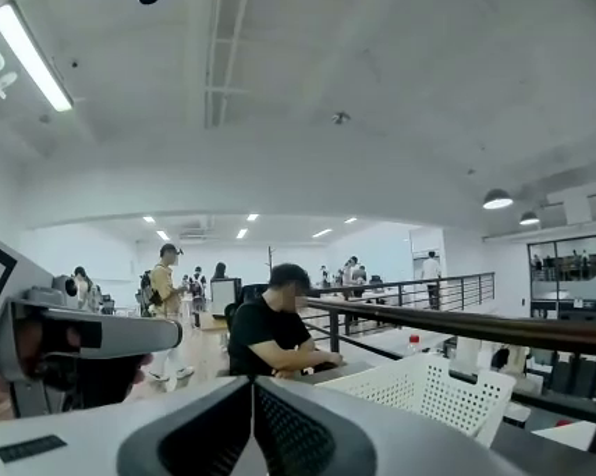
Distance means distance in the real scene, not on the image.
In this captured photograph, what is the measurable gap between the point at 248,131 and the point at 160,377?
135.73 inches

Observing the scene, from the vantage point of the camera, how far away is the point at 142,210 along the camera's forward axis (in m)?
2.13

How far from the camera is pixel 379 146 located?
11.658 feet

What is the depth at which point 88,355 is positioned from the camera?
82 millimetres

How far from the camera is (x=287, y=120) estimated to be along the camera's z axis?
9.710 feet

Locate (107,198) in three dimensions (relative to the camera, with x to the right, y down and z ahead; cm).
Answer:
(-230.4, -60.1, 195.7)

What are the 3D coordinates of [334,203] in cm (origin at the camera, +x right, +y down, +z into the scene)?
(55.9, -51.7, 321.9)

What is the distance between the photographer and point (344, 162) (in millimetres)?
3299

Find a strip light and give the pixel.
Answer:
(34, 57)

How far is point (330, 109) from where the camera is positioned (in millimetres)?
2782

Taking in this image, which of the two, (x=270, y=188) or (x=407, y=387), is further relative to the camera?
(x=270, y=188)

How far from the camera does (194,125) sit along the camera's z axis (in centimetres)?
248.3

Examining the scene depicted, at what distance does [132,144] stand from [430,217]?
5191 millimetres

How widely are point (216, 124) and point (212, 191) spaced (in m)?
0.97

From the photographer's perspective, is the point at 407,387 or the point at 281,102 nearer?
the point at 407,387

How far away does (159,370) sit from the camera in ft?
5.96

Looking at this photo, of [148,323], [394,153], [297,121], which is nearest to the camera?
[148,323]

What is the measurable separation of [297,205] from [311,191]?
30.9 cm
